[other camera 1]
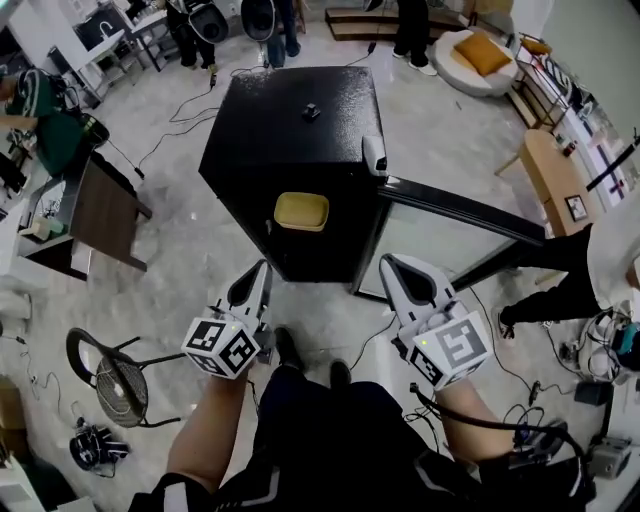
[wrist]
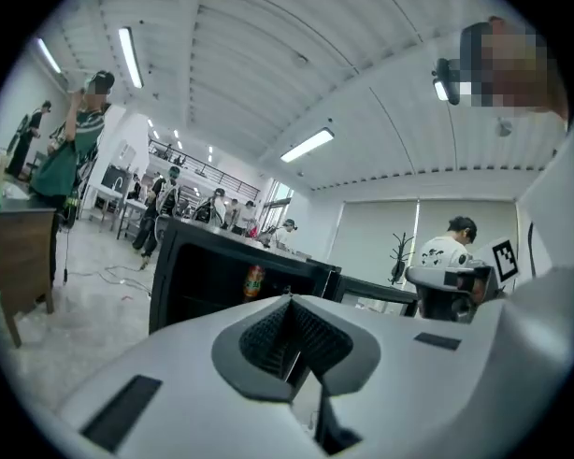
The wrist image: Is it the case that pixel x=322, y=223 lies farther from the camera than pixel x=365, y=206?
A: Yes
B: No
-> A
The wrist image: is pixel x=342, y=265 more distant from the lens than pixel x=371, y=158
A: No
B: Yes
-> B
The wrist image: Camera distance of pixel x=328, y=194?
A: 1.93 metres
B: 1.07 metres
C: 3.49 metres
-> C
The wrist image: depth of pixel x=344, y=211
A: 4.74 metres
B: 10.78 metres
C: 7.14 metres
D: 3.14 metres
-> D
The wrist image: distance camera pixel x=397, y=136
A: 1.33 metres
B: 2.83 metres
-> A
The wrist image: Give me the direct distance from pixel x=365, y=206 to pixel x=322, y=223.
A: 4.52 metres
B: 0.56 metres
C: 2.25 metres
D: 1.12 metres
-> D
